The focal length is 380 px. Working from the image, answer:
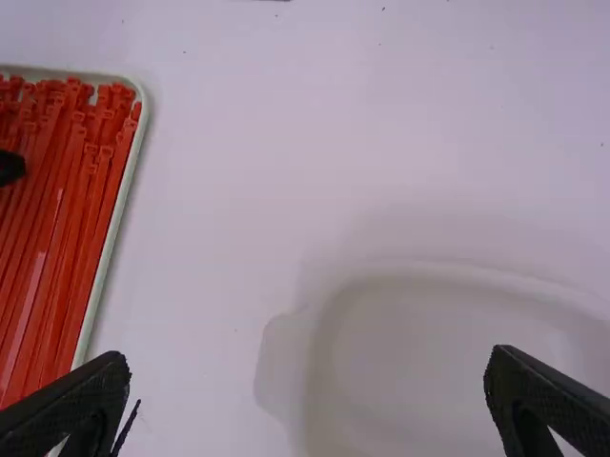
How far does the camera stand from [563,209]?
10.23 inches

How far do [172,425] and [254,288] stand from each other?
110 millimetres

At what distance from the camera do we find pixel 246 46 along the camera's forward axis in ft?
1.04

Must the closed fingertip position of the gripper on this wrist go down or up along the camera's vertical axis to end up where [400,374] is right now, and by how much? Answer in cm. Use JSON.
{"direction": "down", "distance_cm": 5.9}

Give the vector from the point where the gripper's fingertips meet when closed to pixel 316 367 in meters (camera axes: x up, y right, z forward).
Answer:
(-0.056, 0.007, 0.158)

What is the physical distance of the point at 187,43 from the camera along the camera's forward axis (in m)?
0.32

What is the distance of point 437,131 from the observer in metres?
0.28

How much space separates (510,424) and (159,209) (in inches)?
10.63

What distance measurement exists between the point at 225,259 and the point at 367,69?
188 mm

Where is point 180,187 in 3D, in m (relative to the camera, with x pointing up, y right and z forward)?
(0.036, -0.099, 0.294)

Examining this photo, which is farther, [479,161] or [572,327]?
[479,161]

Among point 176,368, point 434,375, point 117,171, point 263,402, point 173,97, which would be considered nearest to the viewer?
point 263,402

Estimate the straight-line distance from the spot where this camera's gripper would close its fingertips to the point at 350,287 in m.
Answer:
0.17

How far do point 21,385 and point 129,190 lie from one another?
0.16 meters

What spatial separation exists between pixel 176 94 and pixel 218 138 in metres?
0.06

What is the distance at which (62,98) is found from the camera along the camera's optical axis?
1.006ft

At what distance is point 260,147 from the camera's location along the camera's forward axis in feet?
0.97

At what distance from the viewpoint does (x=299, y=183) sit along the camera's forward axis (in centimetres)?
28.5

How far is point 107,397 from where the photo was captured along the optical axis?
85mm

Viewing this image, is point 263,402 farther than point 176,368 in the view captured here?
No

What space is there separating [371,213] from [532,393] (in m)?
0.20

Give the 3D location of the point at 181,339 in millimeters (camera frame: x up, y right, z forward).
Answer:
(-77, -90, 270)

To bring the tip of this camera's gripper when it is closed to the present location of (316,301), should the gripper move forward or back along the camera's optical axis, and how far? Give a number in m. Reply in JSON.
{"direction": "forward", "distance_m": 0.170}

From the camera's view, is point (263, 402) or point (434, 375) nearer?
point (263, 402)

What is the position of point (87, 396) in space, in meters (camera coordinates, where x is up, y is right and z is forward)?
(-0.034, -0.046, 0.078)

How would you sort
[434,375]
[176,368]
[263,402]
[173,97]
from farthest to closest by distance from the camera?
[173,97], [176,368], [434,375], [263,402]

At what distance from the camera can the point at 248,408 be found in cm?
25.5
